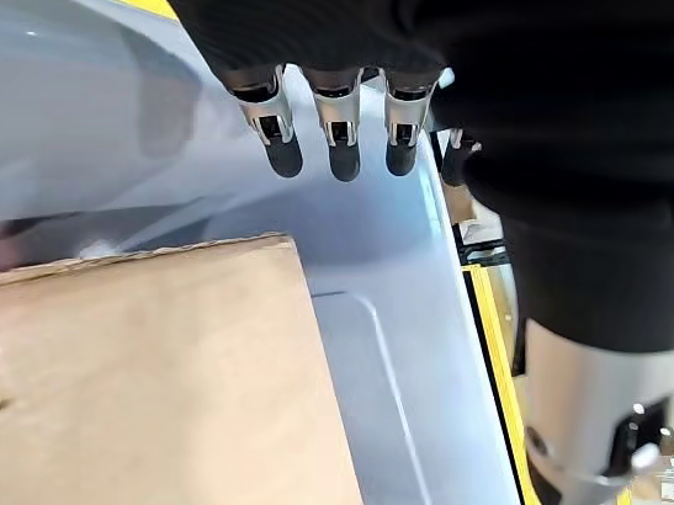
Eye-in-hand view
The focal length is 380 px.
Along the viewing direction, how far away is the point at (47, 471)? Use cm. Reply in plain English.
The distance between the lens and the point at (47, 471) is 12.8 cm.
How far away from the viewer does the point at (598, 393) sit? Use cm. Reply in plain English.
Seen from the camera, the point at (598, 393) lies at a depth of 6.5 cm.
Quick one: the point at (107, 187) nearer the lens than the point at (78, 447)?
no
